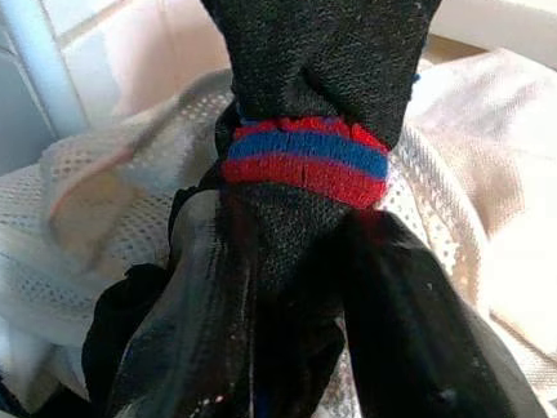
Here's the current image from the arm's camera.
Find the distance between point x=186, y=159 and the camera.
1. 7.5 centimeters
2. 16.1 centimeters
2. 16.1 centimeters
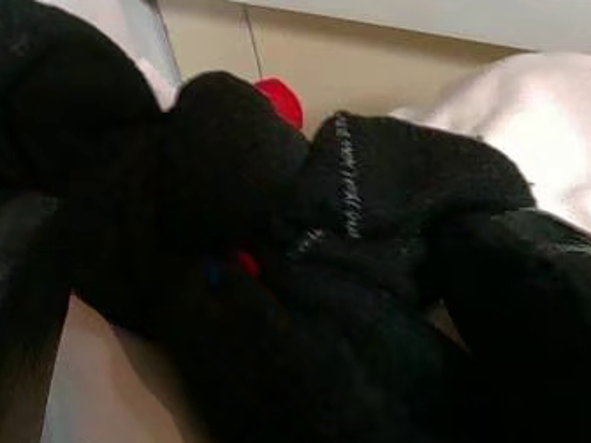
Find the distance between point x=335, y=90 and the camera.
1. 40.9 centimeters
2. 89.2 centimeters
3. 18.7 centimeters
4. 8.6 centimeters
1. 40.9 centimeters
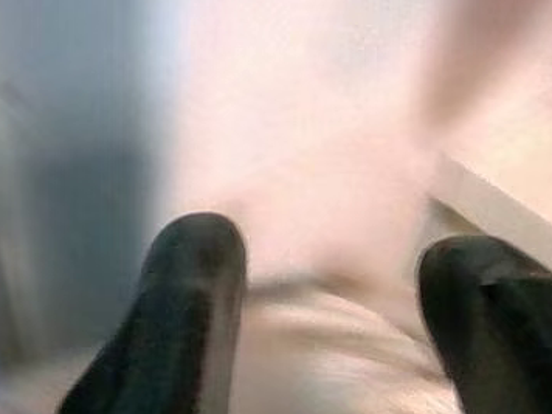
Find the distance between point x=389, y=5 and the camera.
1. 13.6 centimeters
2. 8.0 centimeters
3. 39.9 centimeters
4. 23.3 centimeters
4. 23.3 centimeters
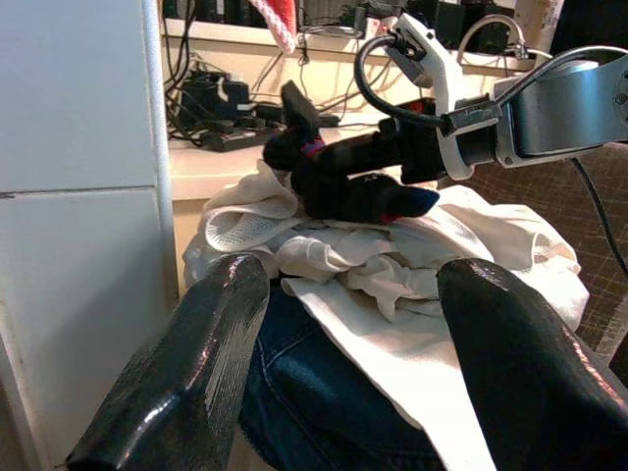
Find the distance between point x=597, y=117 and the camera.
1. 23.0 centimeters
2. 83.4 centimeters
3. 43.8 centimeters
1. 23.0 centimeters
